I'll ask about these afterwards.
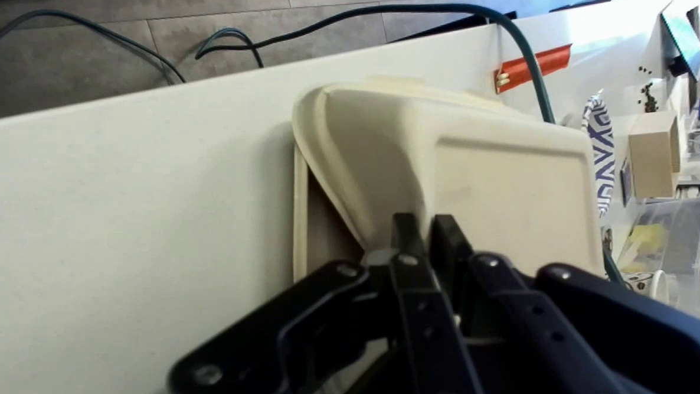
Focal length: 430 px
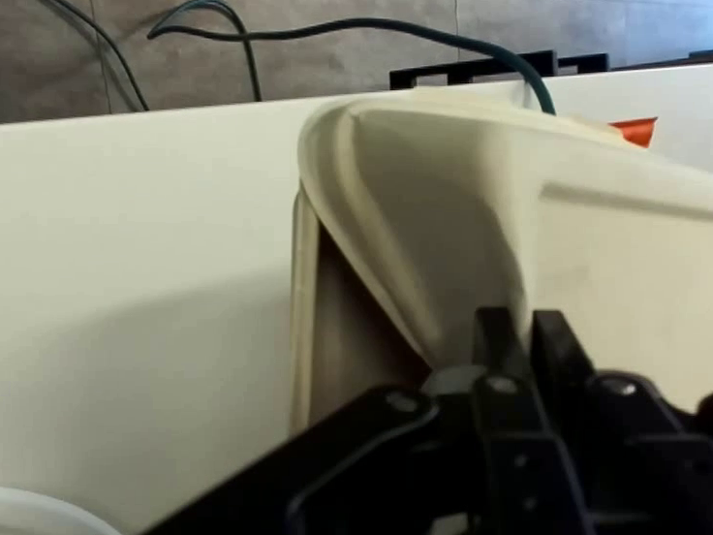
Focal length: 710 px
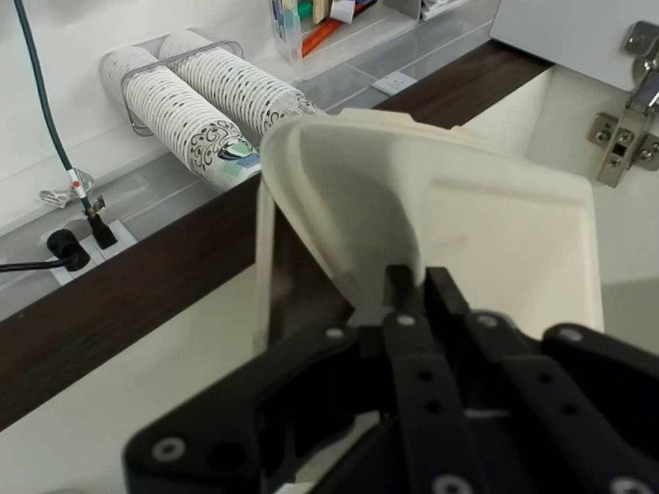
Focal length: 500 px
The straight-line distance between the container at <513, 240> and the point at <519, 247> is 0.004 m.
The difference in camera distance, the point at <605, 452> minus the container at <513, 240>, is -0.115 m.
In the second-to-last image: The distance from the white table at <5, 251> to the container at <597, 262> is 0.206 m.
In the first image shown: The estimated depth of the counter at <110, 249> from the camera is 0.157 m.
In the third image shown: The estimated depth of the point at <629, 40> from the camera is 0.329 m.
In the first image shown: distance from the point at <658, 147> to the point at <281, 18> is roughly 0.962 m
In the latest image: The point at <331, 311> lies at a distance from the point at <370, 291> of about 0.024 m.
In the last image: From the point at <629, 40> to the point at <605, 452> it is 0.339 m.
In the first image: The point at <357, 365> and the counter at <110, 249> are 0.100 m apart.
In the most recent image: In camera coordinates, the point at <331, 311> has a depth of 0.193 m.
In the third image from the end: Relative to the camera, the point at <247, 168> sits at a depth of 0.201 m.
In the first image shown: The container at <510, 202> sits 0.205 m from the camera.
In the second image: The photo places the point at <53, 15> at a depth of 1.047 m.
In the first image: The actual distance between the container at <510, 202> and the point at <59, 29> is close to 0.956 m.
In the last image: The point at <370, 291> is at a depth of 0.175 m.
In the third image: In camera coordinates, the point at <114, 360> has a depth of 0.230 m.
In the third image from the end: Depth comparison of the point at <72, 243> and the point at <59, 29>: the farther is the point at <59, 29>.
